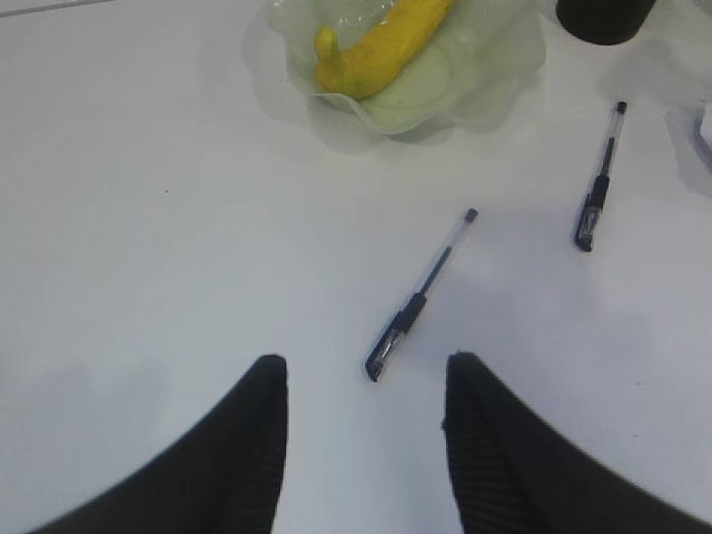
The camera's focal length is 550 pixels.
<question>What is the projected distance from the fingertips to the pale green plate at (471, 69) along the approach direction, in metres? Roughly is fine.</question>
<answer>0.40 metres in the pointing direction.</answer>
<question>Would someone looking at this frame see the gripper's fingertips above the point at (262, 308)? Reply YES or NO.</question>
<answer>NO.</answer>
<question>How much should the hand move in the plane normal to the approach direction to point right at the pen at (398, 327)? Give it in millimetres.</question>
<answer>The sideways and vertical offset from the gripper's axis to the pen at (398, 327) is 25 millimetres to the right and 109 millimetres down.</answer>
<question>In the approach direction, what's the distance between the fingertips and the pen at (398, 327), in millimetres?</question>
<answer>Estimated 224 millimetres.</answer>
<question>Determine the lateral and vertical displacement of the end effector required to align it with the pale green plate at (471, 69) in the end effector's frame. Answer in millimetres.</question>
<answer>To center the pale green plate at (471, 69) on the tool axis, the gripper moves 94 millimetres to the right and 47 millimetres up.</answer>
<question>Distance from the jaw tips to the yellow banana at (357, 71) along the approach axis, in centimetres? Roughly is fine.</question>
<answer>Still 34 centimetres.</answer>
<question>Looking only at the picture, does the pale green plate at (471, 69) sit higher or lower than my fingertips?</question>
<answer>The pale green plate at (471, 69) is higher in the picture.</answer>
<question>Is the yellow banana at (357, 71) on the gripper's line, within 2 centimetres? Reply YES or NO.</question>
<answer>NO</answer>
